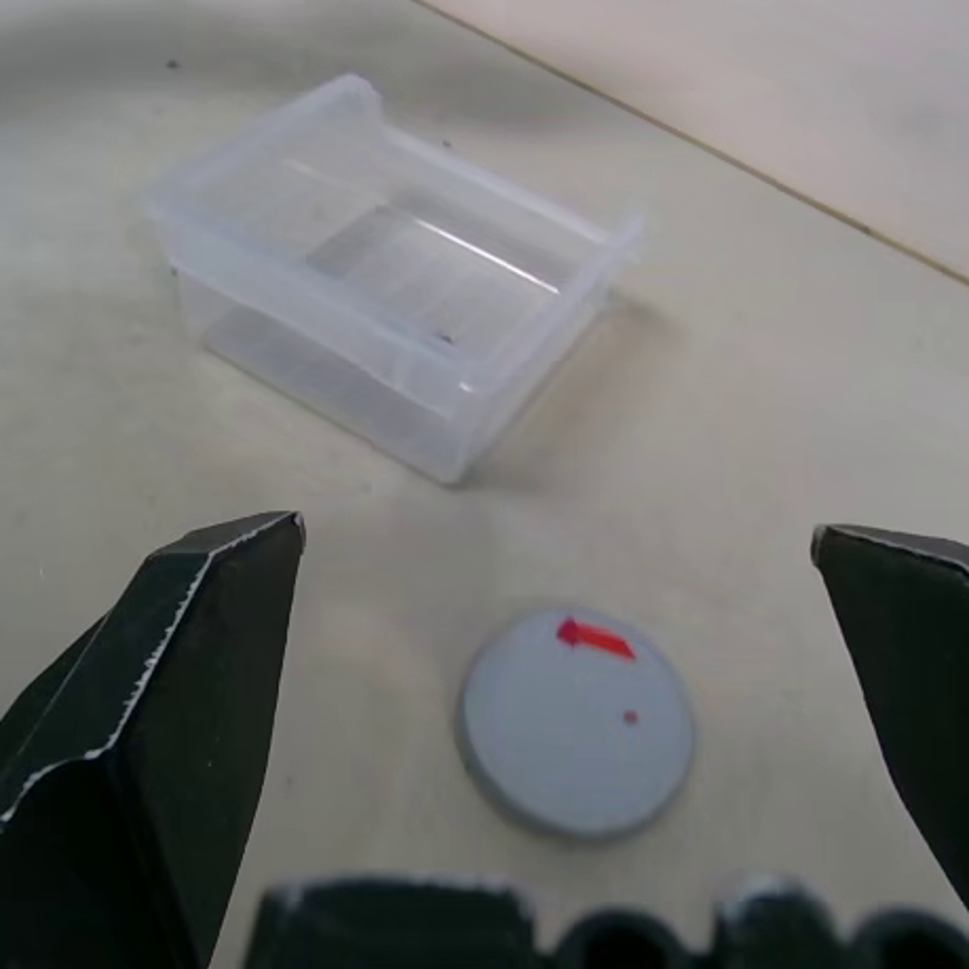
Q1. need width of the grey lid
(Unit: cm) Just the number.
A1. 4.5

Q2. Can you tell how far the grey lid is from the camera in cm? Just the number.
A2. 16.6

